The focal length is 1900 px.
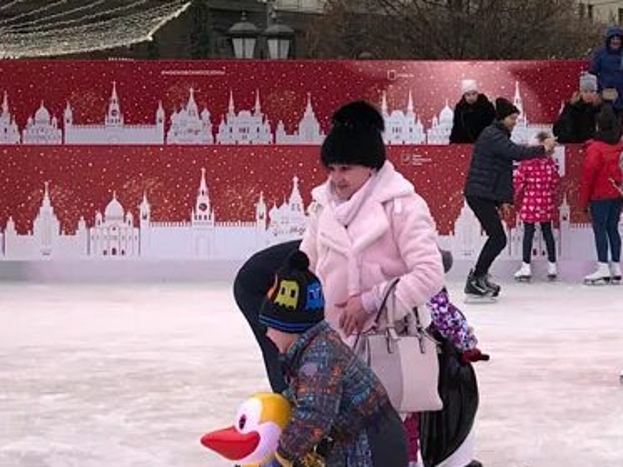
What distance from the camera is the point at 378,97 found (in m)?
19.5

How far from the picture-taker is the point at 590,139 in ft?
58.9

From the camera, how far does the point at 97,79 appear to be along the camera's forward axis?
64.7ft

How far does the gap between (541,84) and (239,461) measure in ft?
51.1

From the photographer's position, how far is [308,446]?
462cm

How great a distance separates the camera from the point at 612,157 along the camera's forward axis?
678 inches

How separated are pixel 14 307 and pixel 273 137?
5388 mm

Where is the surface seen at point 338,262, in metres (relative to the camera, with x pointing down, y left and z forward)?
(0.09, -0.08, 6.01)

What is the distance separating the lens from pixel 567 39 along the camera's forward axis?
5383 cm

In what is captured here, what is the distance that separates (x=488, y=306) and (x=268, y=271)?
345 inches

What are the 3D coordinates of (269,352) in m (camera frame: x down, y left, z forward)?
(0.42, 0.15, 6.62)

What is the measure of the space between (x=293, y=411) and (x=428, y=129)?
14895 millimetres

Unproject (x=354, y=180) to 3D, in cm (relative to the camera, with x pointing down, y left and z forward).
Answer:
(-16, -13, 584)

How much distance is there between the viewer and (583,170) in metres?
17.5

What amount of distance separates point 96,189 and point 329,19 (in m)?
39.4

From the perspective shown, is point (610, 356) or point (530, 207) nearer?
point (610, 356)

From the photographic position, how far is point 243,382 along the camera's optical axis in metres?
10.1

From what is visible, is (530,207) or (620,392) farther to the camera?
(530,207)

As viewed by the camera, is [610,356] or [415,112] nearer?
[610,356]

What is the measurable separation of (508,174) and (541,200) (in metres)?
1.58

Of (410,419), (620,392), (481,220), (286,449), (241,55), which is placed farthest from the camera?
(241,55)

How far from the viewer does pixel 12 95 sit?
1971cm

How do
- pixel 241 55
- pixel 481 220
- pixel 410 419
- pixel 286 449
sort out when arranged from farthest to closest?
pixel 241 55 > pixel 481 220 > pixel 410 419 > pixel 286 449
